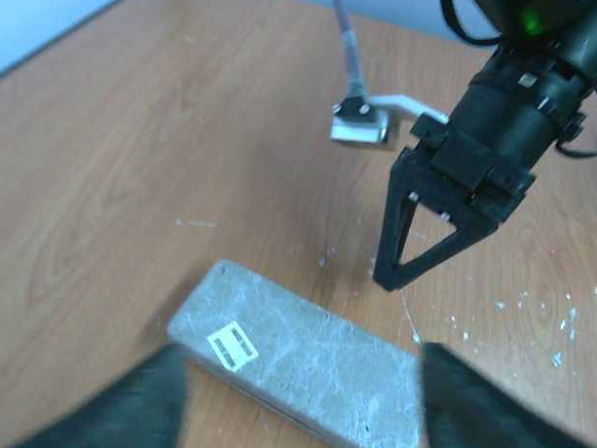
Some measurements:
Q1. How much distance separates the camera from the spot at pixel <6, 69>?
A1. 432 millimeters

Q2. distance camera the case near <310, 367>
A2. 224 millimeters

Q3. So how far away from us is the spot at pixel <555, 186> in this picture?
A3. 419 millimeters

